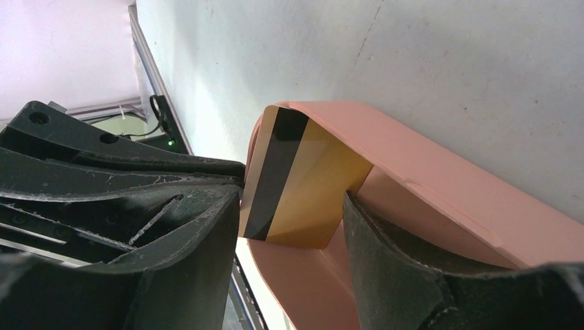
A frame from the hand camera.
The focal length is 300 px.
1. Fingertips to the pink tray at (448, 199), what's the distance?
8.6 centimeters
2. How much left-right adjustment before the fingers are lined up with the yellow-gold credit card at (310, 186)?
right by 0.9 centimeters
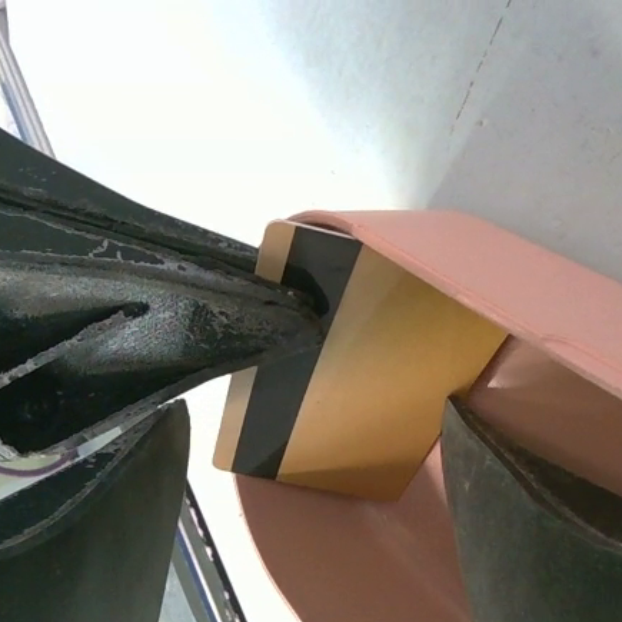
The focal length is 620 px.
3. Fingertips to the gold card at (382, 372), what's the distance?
2.2 centimeters
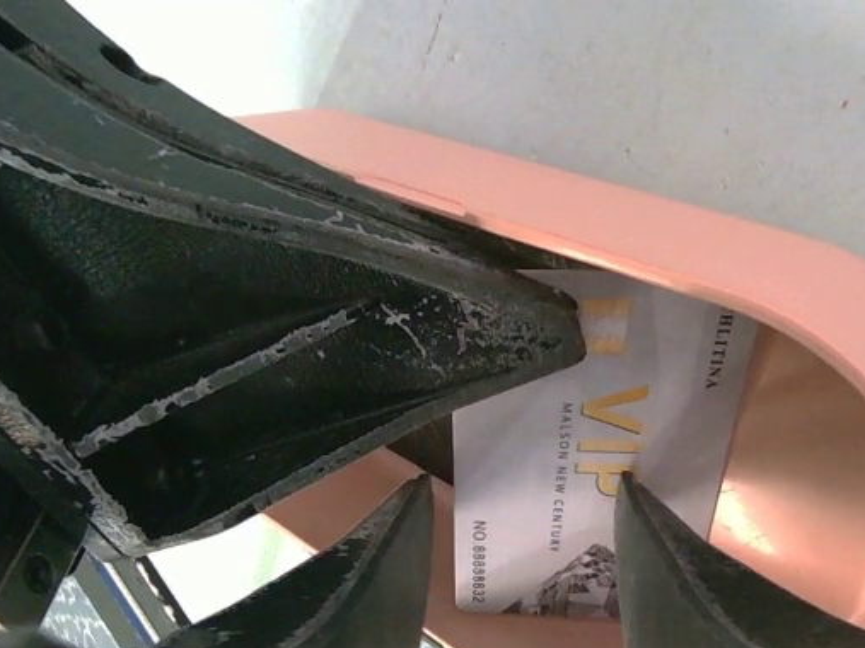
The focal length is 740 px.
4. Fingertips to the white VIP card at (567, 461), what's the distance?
1.1 centimeters
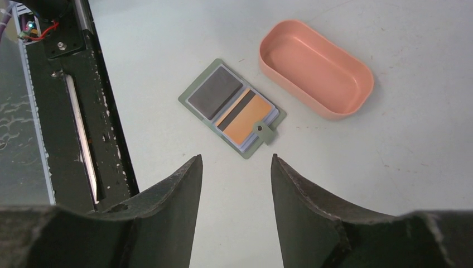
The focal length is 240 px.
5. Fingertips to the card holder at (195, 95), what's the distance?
28.8 centimeters
